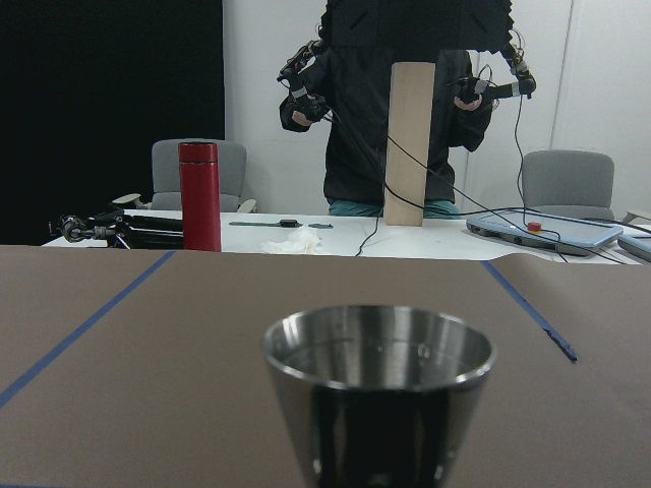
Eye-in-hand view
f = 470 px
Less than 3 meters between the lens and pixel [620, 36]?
yes
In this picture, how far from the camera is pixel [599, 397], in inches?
I'd estimate 12.8 inches.
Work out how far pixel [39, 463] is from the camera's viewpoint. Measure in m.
0.254 meters, roughly.
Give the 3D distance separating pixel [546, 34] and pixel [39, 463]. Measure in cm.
It's about 263.2 centimeters.
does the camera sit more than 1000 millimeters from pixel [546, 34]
yes
